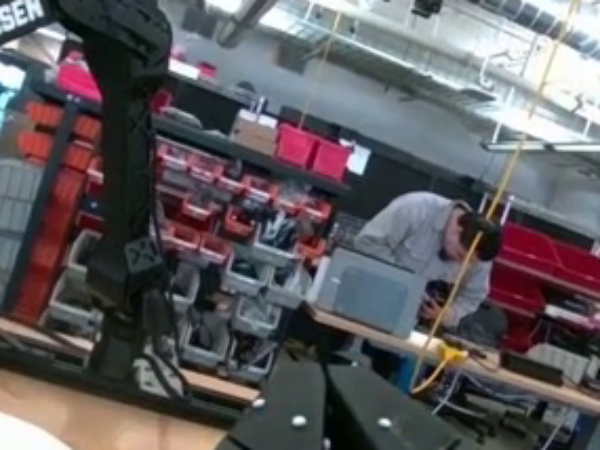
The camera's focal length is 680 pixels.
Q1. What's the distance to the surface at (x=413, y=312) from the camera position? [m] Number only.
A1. 2.31

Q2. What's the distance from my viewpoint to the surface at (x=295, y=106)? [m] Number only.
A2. 4.86

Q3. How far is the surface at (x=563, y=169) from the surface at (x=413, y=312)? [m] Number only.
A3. 3.32

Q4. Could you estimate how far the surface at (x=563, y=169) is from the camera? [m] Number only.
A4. 5.16

